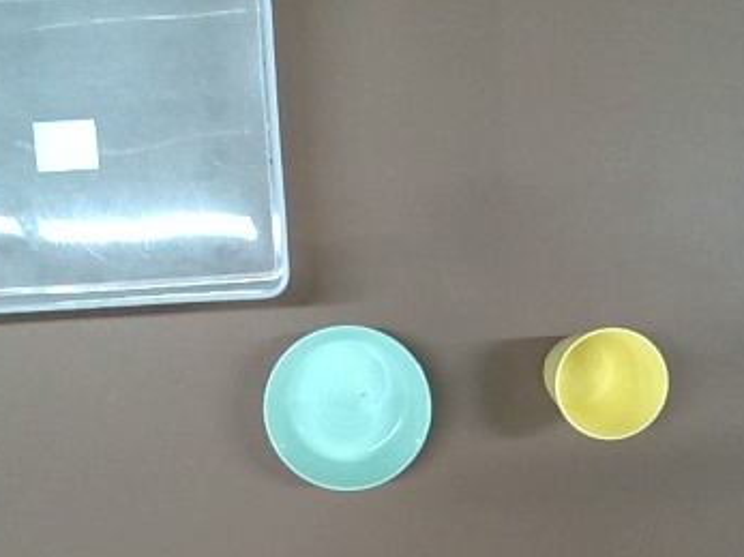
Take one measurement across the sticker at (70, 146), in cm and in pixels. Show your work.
True size: about 4.5 cm
Endpoints: (35, 146), (97, 146)
Size in pixels = 97 - 35 = 62 px
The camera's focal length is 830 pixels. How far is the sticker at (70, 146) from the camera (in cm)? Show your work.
Distance from the camera = focal length * true size / size in pixels = 830 * 4.5 / 62 = 60.2 cm
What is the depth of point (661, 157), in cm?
62.5
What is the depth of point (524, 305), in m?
0.63
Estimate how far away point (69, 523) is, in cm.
63.7
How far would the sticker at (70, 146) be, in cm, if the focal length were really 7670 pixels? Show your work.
Distance from the camera = focal length * true size / size in pixels = 7670 * 4.5 / 62 = 556.7 cm
